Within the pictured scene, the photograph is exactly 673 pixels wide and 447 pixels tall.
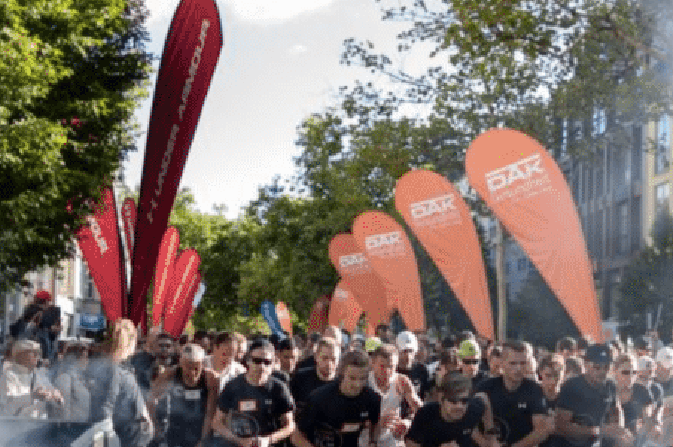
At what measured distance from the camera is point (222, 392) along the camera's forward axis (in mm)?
8449

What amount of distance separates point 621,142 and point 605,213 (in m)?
31.6

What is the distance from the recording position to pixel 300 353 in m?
14.2

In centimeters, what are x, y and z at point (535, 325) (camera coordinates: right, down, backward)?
(776, 396, -4479)

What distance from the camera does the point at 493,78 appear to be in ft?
65.4

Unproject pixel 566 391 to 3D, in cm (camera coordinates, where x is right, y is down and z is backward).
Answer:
(168, 122, -831)

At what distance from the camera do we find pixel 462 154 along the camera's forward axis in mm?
30026

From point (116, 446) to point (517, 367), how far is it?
310cm

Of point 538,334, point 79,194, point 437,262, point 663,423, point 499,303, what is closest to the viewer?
point 663,423

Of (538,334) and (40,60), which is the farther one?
(538,334)

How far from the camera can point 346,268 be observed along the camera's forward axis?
87.0 feet

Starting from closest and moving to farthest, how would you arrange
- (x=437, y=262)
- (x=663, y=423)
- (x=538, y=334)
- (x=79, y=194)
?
(x=663, y=423) → (x=437, y=262) → (x=79, y=194) → (x=538, y=334)

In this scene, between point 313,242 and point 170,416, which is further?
point 313,242

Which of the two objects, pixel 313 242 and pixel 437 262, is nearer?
pixel 437 262

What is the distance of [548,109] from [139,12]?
8792 millimetres

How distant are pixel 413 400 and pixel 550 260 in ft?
10.1

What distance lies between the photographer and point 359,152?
3188 cm

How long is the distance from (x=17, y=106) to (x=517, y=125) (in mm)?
11274

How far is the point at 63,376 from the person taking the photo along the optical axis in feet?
26.8

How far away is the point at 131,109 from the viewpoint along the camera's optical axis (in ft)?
77.8

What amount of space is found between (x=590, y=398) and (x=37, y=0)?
1253cm

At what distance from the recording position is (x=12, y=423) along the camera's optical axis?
5119mm

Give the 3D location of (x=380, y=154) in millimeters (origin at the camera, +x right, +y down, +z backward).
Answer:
(1165, -1782, -30544)
